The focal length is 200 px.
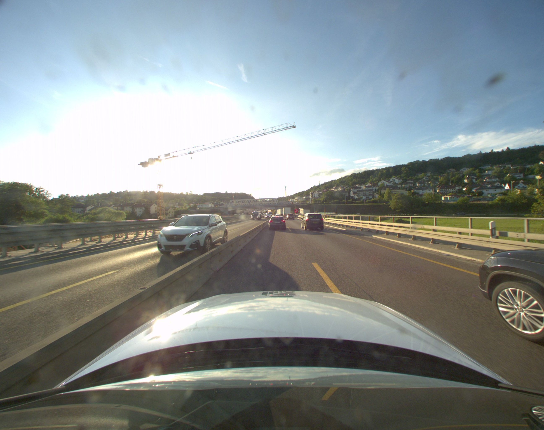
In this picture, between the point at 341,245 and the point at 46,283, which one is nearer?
the point at 46,283

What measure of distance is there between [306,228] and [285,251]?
10961 mm

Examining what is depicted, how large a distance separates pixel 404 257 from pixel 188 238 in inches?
317

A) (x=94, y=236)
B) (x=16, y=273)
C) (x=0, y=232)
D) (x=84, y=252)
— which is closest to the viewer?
(x=16, y=273)

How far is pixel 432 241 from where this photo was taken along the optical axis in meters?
9.40

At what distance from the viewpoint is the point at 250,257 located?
7.24 m

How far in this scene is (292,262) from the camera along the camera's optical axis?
6.43 meters

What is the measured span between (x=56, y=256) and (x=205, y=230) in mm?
5734

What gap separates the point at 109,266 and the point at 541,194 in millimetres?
52647

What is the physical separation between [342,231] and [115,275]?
15.8m

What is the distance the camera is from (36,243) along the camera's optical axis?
8388mm

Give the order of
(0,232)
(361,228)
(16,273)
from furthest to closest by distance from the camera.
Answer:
1. (361,228)
2. (0,232)
3. (16,273)

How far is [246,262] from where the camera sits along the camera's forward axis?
6.69m

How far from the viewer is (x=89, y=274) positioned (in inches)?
211

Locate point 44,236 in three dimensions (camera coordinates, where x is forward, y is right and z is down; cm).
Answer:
(863, -981, 97)

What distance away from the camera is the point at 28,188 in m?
67.1

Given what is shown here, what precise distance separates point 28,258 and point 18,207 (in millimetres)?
84557

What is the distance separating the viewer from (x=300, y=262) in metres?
6.41

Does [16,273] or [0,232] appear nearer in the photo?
[16,273]

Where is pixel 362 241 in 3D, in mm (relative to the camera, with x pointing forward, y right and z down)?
(11064, 4717, 1489)

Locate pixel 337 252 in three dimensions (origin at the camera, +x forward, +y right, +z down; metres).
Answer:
(8.15, 2.47, 1.51)

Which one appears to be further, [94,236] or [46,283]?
[94,236]

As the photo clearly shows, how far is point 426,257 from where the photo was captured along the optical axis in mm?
6969
